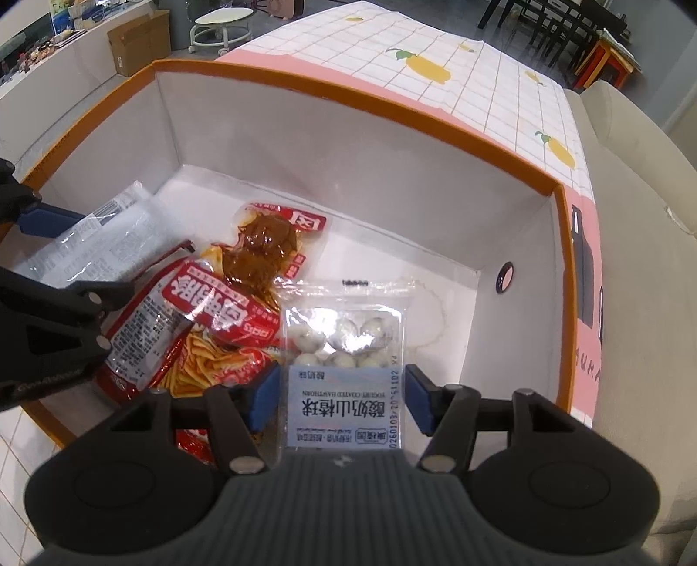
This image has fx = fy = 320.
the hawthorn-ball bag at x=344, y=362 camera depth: 14.1 cm.
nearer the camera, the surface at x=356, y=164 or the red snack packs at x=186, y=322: The red snack packs at x=186, y=322.
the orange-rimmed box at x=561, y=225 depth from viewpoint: 14.7 cm.
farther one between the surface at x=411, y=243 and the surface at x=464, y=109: The surface at x=464, y=109.
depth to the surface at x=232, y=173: 25.5 cm.
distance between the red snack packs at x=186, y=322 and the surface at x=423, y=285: 16.8 cm.
